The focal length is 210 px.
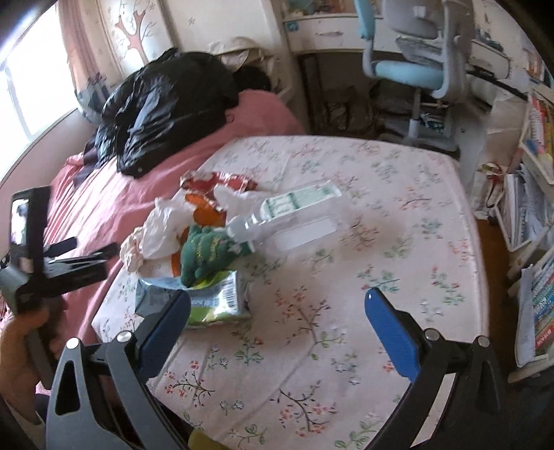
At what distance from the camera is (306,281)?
21.9cm

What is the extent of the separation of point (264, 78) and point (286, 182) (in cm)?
81.0

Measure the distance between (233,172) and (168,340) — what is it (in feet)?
1.14

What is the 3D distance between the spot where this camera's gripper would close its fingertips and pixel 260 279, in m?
0.10

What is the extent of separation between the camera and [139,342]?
6.2 cm

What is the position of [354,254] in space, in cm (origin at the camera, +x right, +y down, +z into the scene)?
(8.6, 2.4, 22.6)

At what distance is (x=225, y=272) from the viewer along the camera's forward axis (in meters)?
0.19

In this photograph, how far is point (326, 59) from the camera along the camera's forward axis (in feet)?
3.65

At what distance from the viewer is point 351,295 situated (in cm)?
19.7

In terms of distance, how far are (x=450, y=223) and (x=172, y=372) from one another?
38.0 centimetres

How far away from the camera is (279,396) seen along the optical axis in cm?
14.6

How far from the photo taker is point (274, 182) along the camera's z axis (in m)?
0.34

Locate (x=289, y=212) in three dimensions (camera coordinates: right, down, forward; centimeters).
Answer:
(1.3, -2.0, 21.0)

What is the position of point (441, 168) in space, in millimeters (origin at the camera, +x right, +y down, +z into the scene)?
(288, -111, 277)

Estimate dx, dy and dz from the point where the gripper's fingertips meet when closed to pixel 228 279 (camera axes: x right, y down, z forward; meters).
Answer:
(-0.045, 0.006, 0.056)

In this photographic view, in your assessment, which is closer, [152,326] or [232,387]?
[152,326]

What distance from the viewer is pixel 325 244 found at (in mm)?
244

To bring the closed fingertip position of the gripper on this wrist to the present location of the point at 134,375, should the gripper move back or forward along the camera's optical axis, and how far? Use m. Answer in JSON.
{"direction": "back", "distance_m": 0.085}

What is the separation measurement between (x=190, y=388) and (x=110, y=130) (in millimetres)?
1025

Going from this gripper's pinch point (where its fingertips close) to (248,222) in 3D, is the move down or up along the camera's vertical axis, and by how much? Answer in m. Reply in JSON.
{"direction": "up", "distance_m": 0.047}

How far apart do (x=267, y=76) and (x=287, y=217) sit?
945mm

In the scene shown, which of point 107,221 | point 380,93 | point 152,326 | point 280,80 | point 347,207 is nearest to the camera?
point 152,326

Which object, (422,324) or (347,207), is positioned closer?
(422,324)

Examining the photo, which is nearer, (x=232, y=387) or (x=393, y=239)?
(x=232, y=387)

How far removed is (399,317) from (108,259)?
253 mm

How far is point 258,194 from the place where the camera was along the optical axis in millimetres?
294

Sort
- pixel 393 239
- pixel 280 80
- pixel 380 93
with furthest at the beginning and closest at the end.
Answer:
pixel 380 93
pixel 280 80
pixel 393 239
